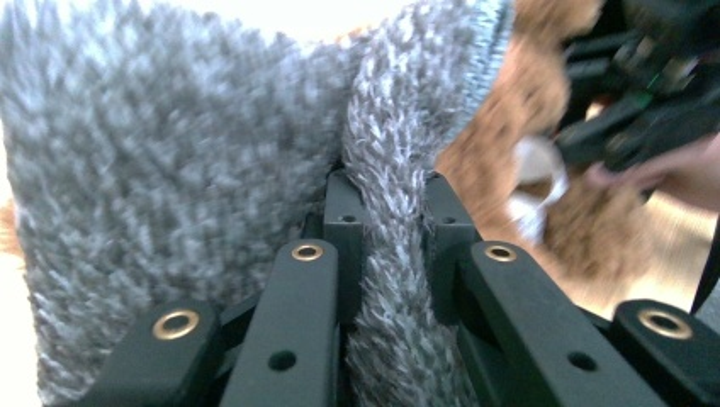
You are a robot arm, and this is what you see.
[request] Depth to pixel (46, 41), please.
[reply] 80 millimeters
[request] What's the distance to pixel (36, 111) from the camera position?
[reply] 83 millimeters
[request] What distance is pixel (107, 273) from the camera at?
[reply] 98 millimeters
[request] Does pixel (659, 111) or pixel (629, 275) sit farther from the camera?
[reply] pixel (629, 275)
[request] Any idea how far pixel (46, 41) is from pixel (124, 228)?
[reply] 51 millimeters
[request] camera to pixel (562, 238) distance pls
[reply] 247 millimeters
